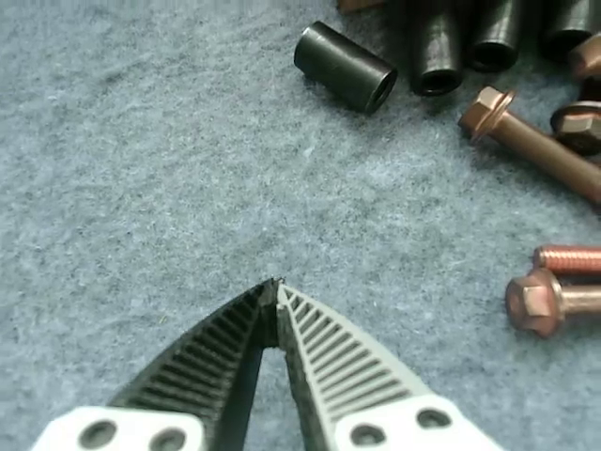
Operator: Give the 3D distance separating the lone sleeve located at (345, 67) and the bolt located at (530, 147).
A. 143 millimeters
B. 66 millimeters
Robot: B.
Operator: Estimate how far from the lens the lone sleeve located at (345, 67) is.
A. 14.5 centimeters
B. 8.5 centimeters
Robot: A.
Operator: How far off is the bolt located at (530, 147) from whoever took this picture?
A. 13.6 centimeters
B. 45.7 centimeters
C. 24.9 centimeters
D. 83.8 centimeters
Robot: A.
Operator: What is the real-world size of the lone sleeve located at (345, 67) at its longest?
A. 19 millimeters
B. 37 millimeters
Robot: B.
